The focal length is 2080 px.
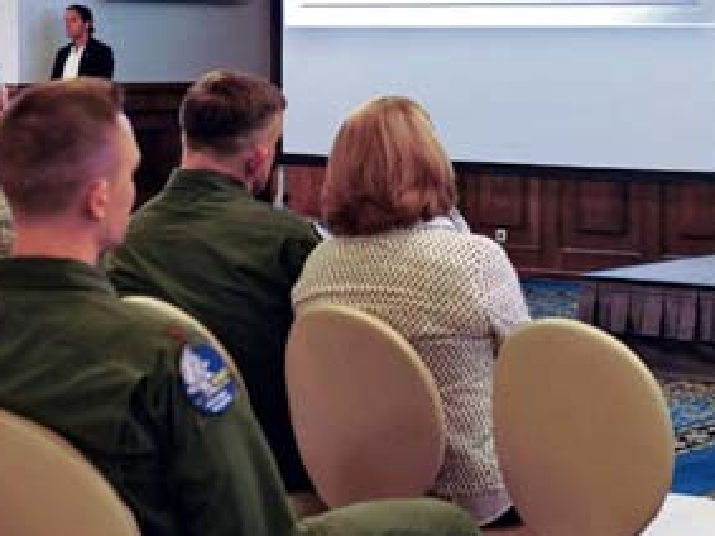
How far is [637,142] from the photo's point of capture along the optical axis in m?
7.72

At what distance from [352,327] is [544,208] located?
7146mm

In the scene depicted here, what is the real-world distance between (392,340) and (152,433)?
2.45ft

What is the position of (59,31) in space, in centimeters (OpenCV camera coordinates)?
(-159, -126, 1121)

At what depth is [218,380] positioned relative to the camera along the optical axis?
2.26m

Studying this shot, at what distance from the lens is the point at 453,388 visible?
3.16 m

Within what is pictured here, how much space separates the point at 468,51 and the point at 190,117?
488cm

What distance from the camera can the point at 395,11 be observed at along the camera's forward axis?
8.26 m

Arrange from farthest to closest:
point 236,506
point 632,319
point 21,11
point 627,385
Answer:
point 21,11 > point 632,319 > point 627,385 > point 236,506

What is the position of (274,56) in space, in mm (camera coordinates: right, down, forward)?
(-489, -1239, 12245)

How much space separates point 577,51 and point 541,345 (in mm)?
5101

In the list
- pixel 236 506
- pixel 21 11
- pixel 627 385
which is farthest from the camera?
pixel 21 11

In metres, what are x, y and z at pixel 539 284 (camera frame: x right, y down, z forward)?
(0.86, 0.08, 9.76)

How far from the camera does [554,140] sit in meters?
7.96

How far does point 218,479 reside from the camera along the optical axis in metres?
2.24

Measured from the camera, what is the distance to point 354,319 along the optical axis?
9.74 feet

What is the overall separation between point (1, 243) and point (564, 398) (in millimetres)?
1207

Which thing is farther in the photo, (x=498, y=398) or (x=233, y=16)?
(x=233, y=16)

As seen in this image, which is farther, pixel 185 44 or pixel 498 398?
pixel 185 44

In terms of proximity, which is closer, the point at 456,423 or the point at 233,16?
the point at 456,423

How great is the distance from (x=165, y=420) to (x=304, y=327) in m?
0.83

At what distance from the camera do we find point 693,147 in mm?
7548

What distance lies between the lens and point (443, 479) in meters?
3.17
